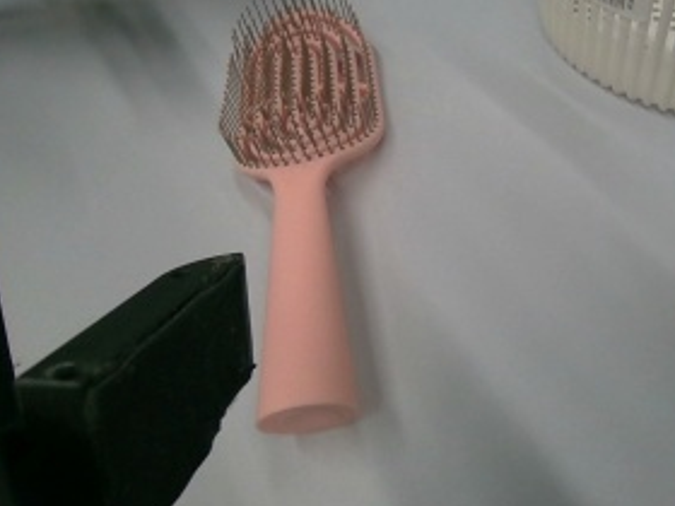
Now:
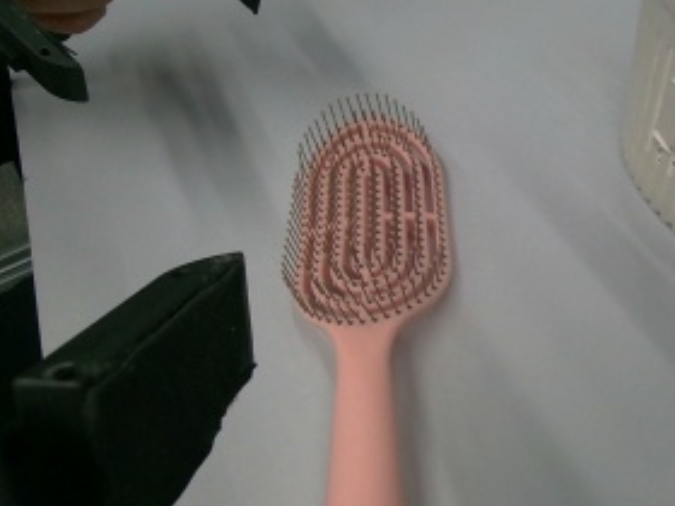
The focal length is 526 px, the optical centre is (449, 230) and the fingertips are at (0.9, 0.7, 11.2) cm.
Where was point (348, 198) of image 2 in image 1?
[283, 75]
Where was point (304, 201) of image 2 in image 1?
[242, 80]
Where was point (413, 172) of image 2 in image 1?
[344, 51]
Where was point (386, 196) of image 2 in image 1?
[319, 71]
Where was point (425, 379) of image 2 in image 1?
[362, 218]
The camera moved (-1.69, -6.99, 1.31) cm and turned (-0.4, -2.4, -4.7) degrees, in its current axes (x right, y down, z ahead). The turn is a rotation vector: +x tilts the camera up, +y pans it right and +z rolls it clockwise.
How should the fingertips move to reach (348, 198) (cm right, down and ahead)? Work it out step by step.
In image 1: (283, 75)
Lens distortion: small
With the camera's turn undone = (283, 75) rotated by (0.4, 2.4, 4.7) degrees = (320, 61)
Disparity in y = 61 - 198 = -137 px
Pixels from centre = 61 - 230 = -169 px
Depth = (focal length · move down - pixels from centre · move ahead) / disparity = (526 · (-6.99) - (-169) · 1.31) / (-137) = (-3676.74 - (-221.39)) / (-137) = -3455.35 / (-137) = 25.2 cm
Right of the camera = (x - centre x) · depth / focal length = (348 - 449) · 25.2 / 526 = -4.8 cm
Down from the camera = (y - centre y) · depth / focal length = (198 - 230) · 25.2 / 526 = -1.5 cm
From the fingertips = (right, down, depth) - fingertips = (-4.8, -1.5, 25.2) - (0.9, 0.7, 11.2) = (-5.7, -2.2, 14.0) cm
Between the fingers? no
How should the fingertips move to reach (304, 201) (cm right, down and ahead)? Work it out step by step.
In image 1: (242, 80)
Lens distortion: small
With the camera's turn undone = (242, 80) rotated by (0.4, 2.4, 4.7) degrees = (279, 63)
Disparity in y = 63 - 201 = -138 px
Pixels from centre = 63 - 230 = -167 px
Depth = (focal length · move down - pixels from centre · move ahead) / disparity = (526 · (-6.99) - (-167) · 1.31) / (-138) = (-3676.74 - (-218.77)) / (-138) = -3457.97 / (-138) = 25.1 cm
Right of the camera = (x - centre x) · depth / focal length = (304 - 449) · 25.1 / 526 = -6.9 cm
Down from the camera = (y - centre y) · depth / focal length = (201 - 230) · 25.1 / 526 = -1.4 cm
From the fingertips = (right, down, depth) - fingertips = (-6.9, -1.4, 25.1) - (0.9, 0.7, 11.2) = (-7.8, -2.1, 13.9) cm
Between the fingers? no
